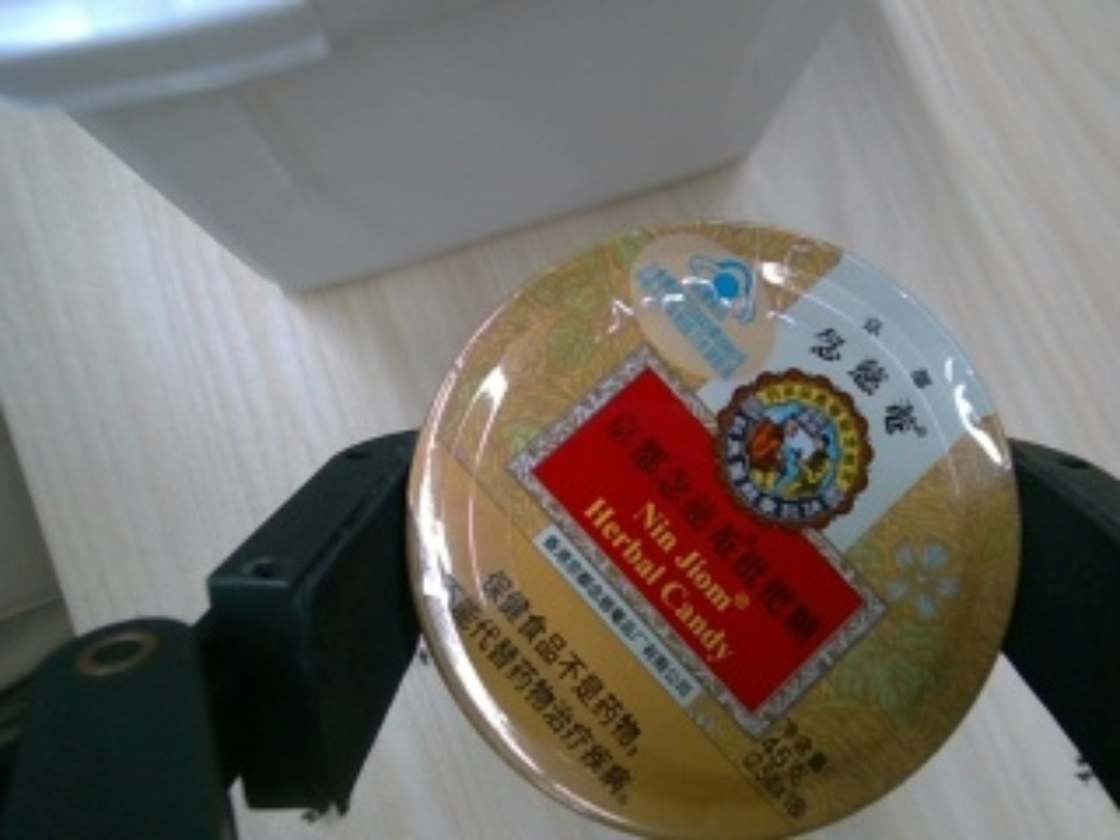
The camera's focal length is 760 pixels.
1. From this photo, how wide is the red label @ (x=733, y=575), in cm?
1.3 centimetres
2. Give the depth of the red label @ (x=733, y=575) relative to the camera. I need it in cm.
Approximately 7.8 centimetres.
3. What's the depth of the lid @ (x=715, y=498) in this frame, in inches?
Approximately 3.1 inches.
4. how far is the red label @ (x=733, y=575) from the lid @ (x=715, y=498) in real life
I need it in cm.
I'd say 0.8 centimetres.
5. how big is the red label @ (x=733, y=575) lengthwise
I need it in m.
Probably 0.033 metres.
